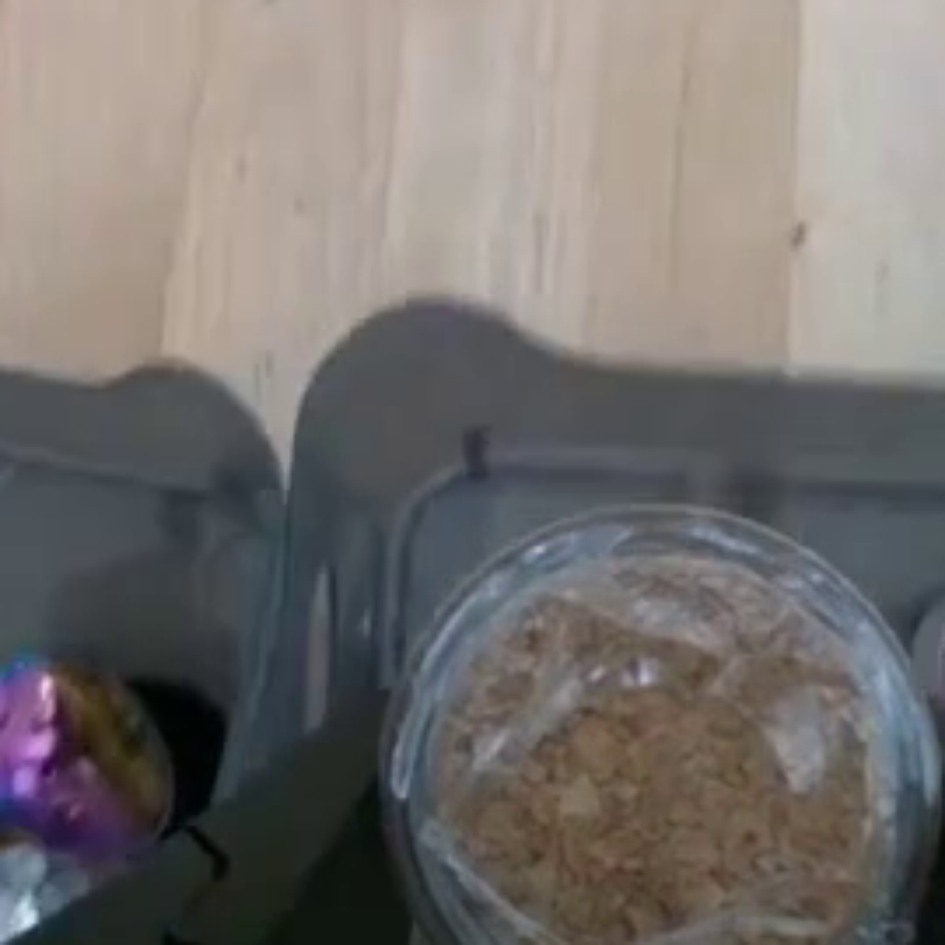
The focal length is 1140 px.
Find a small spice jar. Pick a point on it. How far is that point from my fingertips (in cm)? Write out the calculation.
Where the fingertips would meet: at (633, 734), depth ≈ 10.9 cm
Small spice jar: at (663, 757), depth ≈ 8.4 cm
Forward = object depth - fingertip depth = 8.4 - 10.9 = -2.5 cm
Right of the fingertips ≈ 0.0 cm
Down from the fingertips ≈ -0.3 cm
Straight-line distance = √(forward² + right² + down²) = √((-2.5)² + 0.0² + (-0.3)²) = 2.5 cm
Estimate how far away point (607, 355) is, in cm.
25.6
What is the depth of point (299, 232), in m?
0.26
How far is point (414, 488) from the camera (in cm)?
24.8
